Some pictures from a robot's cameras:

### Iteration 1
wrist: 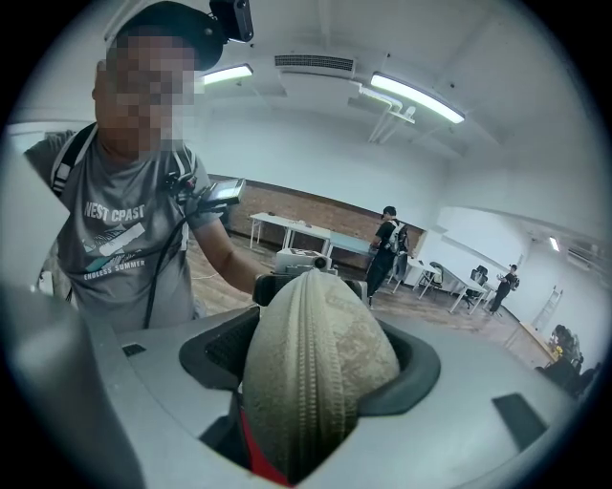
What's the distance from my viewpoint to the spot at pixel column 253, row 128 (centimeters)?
294 centimetres.
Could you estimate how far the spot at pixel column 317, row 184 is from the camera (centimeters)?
317 centimetres.
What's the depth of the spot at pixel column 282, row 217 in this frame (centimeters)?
363 centimetres.
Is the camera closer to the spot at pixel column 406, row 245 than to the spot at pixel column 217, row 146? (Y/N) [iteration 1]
Y.

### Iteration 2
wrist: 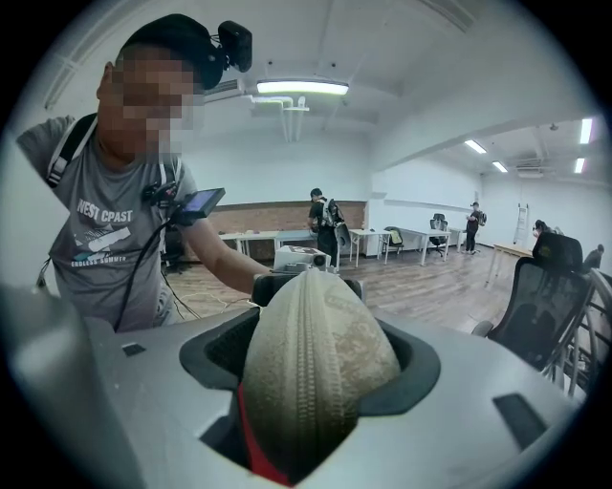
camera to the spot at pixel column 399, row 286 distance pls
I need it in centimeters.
235 centimetres.
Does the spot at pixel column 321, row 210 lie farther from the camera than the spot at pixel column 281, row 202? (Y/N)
N.
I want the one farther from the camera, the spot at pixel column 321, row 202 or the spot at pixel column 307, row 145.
The spot at pixel column 307, row 145.
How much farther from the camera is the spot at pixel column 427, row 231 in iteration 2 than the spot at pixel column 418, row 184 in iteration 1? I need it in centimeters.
53 centimetres.
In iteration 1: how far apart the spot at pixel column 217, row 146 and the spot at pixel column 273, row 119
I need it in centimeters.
175 centimetres.
